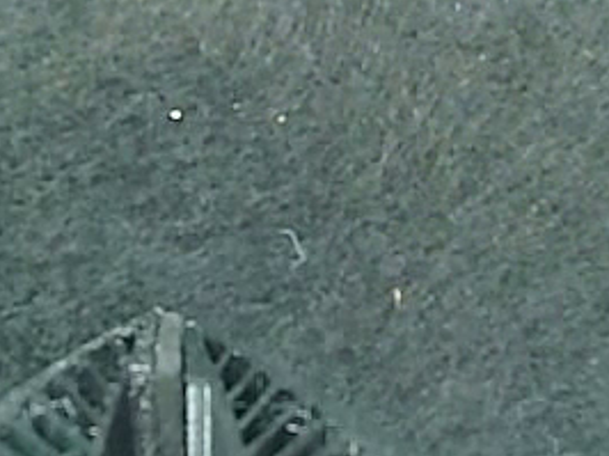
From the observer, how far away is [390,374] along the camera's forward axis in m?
0.14

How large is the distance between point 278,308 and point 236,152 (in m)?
0.02

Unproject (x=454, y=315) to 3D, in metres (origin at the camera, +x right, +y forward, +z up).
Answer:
(0.019, 0.136, -0.011)

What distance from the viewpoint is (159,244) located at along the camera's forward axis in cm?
12.9

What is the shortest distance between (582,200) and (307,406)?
50mm

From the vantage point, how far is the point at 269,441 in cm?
10.4

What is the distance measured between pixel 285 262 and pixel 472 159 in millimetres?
27

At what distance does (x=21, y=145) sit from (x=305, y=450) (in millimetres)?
52

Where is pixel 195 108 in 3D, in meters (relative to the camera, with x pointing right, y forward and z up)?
(-0.013, 0.128, 0.015)

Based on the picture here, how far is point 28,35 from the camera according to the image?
0.12m

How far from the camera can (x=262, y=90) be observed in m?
0.13

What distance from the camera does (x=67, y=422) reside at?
10.7 centimetres

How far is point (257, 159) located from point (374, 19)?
0.02 metres

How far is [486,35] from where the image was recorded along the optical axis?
0.13 m

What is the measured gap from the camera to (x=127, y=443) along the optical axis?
4.50 inches

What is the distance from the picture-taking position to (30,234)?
127 mm

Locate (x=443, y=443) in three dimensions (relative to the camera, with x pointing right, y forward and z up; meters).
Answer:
(0.018, 0.138, -0.028)
